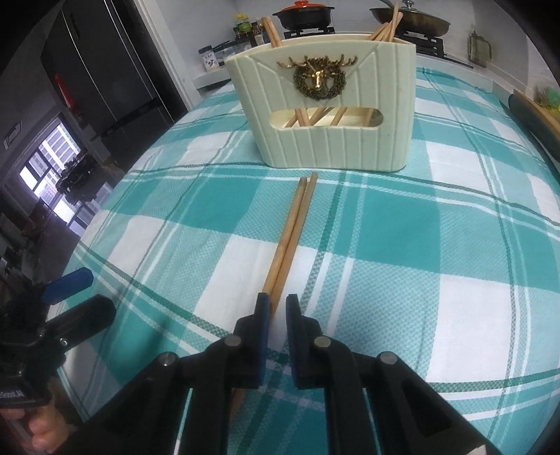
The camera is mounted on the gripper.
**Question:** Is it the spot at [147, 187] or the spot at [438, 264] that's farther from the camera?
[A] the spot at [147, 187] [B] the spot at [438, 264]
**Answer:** A

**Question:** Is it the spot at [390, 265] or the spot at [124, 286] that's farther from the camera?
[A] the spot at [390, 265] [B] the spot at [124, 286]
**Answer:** B

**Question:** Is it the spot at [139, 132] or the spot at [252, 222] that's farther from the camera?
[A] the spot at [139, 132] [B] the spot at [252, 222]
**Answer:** A

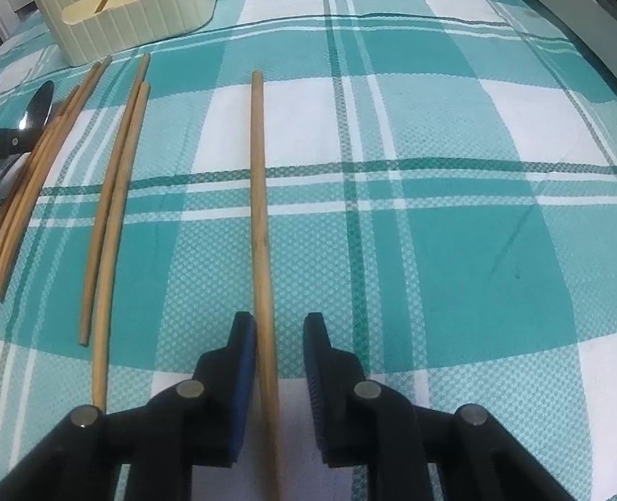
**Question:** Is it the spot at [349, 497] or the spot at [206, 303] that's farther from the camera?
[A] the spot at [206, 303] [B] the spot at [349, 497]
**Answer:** A

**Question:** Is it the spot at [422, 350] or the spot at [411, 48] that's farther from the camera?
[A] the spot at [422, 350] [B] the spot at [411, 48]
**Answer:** B

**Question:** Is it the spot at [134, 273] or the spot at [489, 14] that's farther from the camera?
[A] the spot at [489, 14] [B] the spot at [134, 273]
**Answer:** A

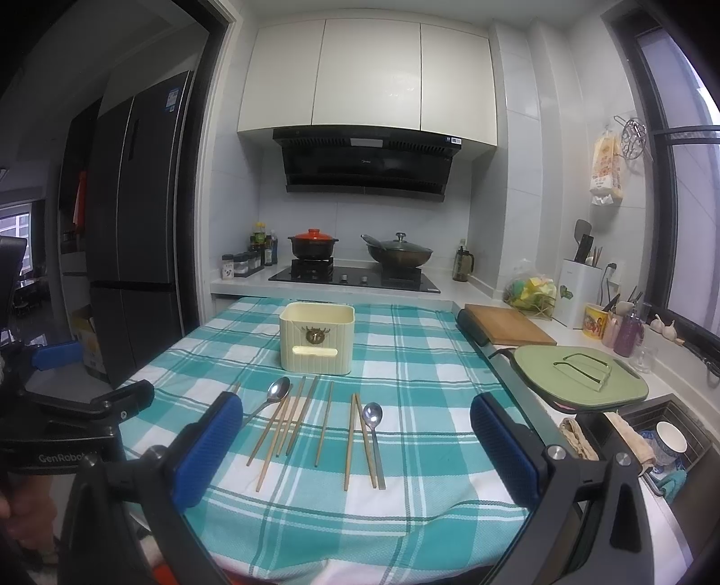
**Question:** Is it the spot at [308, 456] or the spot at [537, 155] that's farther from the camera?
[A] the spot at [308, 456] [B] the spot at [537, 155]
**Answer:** B

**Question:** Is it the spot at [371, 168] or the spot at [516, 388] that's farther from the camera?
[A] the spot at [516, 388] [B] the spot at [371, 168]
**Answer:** B

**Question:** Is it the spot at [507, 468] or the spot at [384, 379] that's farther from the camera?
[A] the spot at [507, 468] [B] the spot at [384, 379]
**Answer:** B

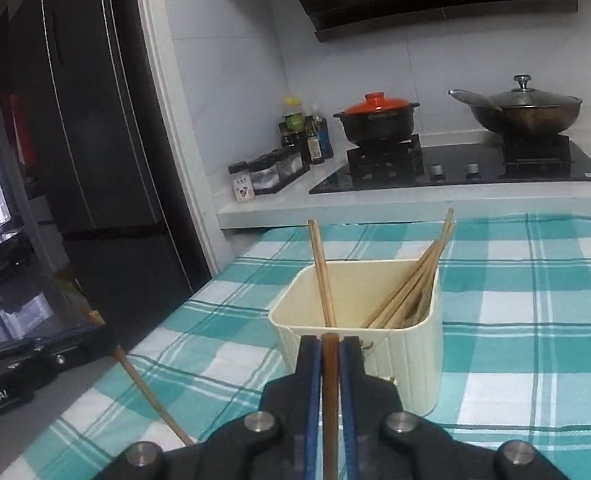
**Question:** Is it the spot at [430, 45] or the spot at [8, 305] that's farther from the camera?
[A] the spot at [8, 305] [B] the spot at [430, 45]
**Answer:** A

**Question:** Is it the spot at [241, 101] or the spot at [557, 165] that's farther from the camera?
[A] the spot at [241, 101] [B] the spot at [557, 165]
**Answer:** A

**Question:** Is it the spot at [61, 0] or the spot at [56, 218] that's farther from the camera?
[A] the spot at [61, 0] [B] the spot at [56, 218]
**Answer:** B

